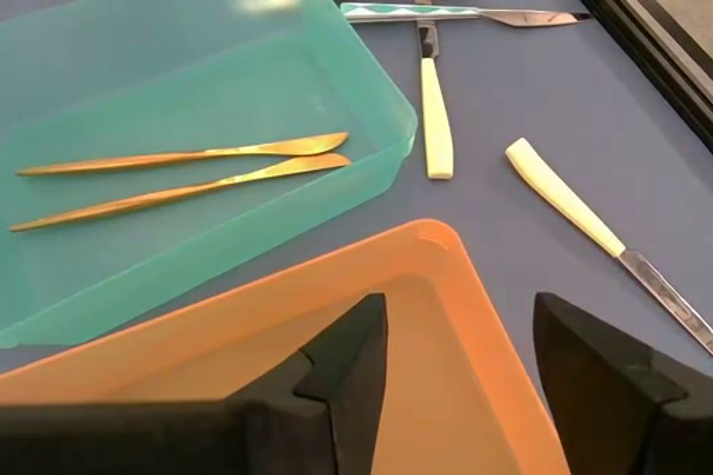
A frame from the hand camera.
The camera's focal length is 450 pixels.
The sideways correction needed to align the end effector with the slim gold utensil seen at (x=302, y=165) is 93 mm left.
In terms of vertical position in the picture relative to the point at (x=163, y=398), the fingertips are further up.
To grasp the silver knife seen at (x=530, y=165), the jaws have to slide right.
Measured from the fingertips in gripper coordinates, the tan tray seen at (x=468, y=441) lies 19 mm right, 142 mm down and 109 mm forward.
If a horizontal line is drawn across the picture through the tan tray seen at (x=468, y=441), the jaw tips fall above it.
